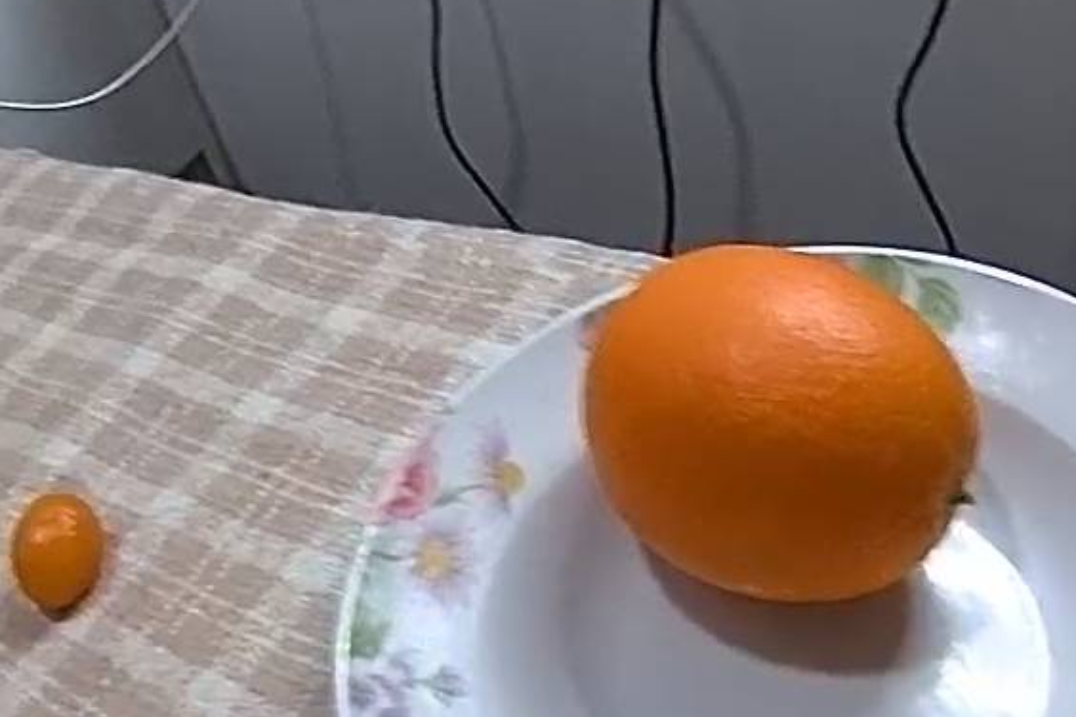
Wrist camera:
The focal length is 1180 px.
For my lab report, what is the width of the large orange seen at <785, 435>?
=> 7.3 centimetres
